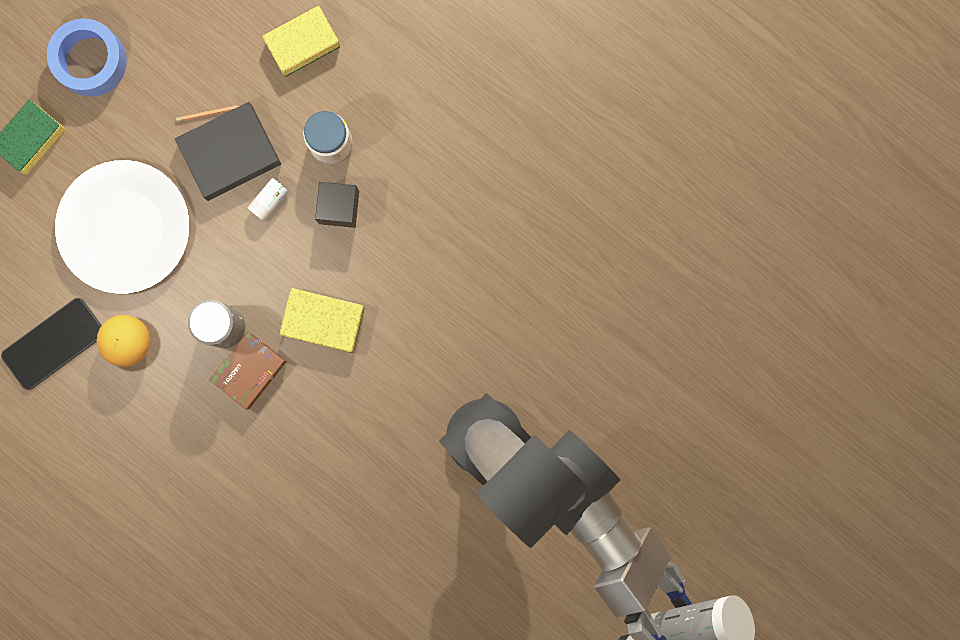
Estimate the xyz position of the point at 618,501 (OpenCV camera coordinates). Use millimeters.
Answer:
(212, 278, 2203)

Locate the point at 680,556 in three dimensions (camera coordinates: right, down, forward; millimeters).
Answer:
(307, 362, 2198)

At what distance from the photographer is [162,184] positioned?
2215mm

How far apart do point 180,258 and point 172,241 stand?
32mm

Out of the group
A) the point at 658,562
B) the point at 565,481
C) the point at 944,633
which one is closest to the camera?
the point at 565,481

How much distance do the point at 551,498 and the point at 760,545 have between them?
691 millimetres

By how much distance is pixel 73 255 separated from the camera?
7.246ft

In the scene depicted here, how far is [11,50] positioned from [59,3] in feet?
0.344

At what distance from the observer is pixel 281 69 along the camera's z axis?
7.242 feet

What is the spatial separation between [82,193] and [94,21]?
263 millimetres

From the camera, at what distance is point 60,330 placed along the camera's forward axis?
220.9 centimetres

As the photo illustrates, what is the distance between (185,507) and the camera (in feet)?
7.221

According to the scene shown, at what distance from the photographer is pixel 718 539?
2.200 meters

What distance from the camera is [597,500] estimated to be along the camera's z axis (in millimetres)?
1762

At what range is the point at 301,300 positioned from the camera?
2.189 metres

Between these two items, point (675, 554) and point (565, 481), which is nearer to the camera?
point (565, 481)
